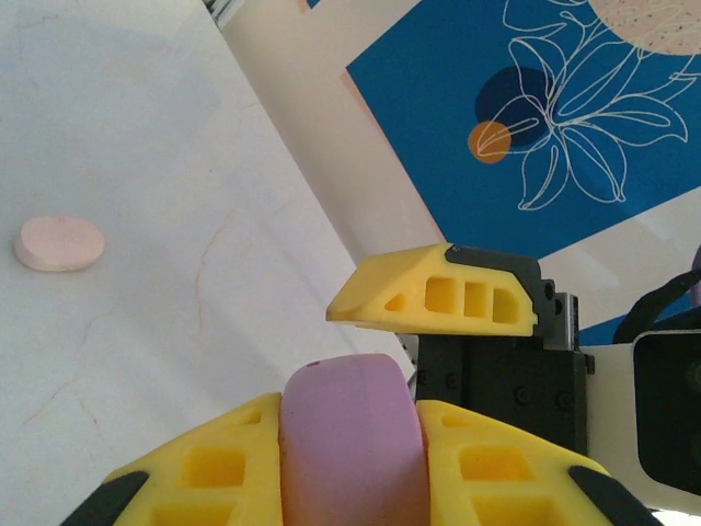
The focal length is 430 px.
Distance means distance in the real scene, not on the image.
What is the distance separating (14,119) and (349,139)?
0.467 m

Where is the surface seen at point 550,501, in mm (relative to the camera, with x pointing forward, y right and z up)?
(61, 28, -34)

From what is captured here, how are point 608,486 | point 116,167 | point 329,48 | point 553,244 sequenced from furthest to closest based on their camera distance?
point 329,48, point 553,244, point 116,167, point 608,486

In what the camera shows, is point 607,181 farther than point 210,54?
No

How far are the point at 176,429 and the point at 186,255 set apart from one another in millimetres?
174

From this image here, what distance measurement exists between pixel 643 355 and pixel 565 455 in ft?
0.239

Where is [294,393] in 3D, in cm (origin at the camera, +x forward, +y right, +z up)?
(7.9, -1.1, -2.5)

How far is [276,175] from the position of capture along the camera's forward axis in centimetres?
63.9

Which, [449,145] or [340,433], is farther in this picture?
[449,145]

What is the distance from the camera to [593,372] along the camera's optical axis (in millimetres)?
153

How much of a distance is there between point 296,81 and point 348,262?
33.2 centimetres

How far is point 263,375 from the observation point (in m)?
0.460

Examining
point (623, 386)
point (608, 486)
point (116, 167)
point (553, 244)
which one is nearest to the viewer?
point (608, 486)

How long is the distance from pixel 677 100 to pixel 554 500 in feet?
2.105

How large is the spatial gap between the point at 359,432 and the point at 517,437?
0.028 meters

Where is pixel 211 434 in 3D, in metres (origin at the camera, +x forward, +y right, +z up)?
(0.077, -0.025, -0.031)

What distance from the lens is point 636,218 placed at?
57.7 centimetres

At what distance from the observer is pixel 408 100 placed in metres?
0.669

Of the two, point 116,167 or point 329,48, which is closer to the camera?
point 116,167

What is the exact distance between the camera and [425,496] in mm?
70

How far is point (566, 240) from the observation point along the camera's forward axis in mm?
621

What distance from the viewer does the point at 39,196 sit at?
36.2 centimetres

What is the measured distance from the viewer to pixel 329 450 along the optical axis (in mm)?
70
